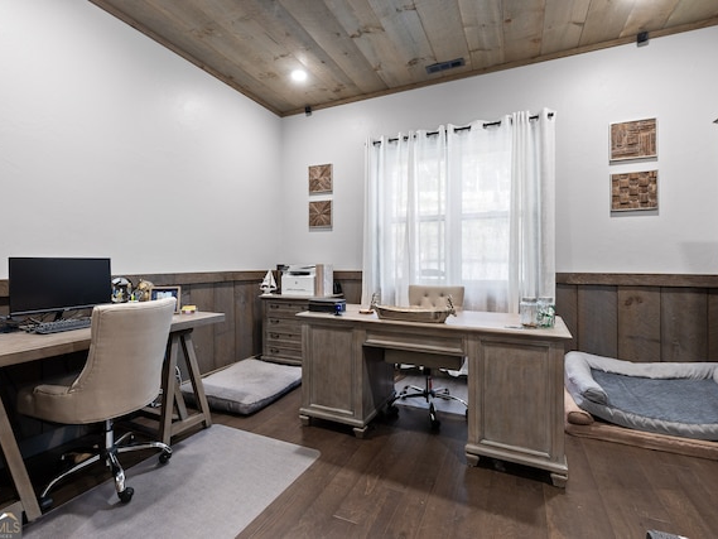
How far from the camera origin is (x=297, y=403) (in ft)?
9.86

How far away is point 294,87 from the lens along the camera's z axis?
12.9ft

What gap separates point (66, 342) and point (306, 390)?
1.44 meters

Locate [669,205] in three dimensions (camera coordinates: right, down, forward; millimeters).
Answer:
(2581, -536, 3112)

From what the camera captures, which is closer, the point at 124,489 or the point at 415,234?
the point at 124,489

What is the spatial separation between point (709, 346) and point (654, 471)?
1.62 m

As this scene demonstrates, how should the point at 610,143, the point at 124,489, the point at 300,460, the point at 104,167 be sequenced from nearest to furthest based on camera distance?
the point at 124,489 → the point at 300,460 → the point at 104,167 → the point at 610,143

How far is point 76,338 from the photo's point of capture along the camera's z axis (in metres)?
1.80

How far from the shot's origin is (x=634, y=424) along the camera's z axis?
2358mm

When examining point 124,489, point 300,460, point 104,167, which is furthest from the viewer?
point 104,167

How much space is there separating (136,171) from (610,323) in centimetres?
422

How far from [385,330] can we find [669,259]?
102 inches

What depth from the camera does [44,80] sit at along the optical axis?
2261 mm

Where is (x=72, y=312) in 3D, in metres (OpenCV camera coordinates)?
(-1.96, 0.29, 2.39)

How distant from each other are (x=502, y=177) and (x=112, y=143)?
3333 millimetres

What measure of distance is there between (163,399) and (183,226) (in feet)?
5.24

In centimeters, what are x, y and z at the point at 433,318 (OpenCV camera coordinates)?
(44, 29, 217)

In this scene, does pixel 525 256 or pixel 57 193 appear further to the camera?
pixel 525 256

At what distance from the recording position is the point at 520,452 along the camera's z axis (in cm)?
197

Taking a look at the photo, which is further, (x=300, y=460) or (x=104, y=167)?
(x=104, y=167)

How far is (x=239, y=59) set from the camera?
3363 mm

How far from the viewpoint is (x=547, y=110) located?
10.9 feet

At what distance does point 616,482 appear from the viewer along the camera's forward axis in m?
1.94
